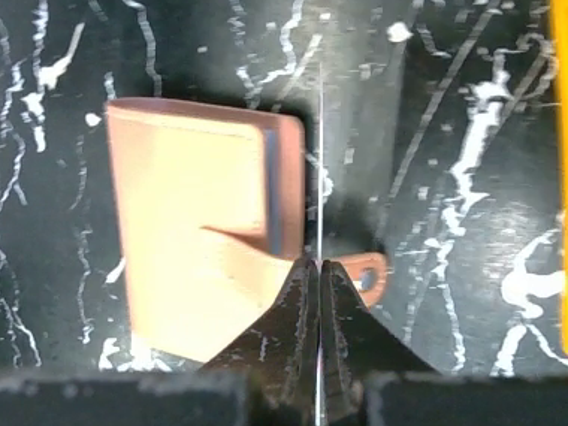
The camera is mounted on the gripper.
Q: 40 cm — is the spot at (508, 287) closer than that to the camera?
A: yes
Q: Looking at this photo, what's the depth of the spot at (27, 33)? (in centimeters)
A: 25.1 cm
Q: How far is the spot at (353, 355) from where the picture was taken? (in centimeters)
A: 8.6 cm
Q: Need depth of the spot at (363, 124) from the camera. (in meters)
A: 0.208 m
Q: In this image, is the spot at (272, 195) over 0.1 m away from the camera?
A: yes
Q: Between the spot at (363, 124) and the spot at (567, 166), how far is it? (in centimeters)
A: 7.4 cm
